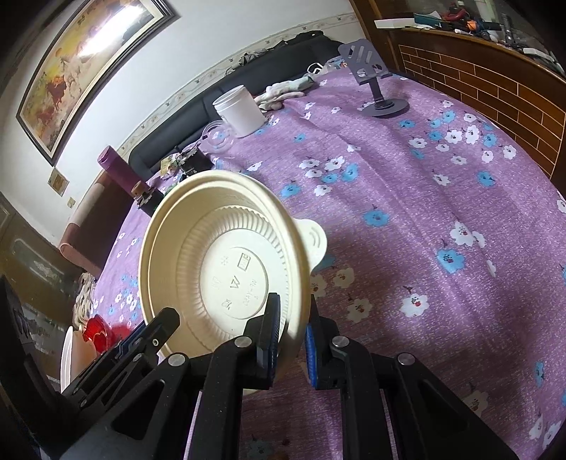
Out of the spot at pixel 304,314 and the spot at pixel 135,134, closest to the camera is the spot at pixel 304,314.
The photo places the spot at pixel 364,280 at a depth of 164 mm.
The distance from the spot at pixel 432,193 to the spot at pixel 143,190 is 494 mm.
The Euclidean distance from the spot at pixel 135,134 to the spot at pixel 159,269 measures 1924 mm.
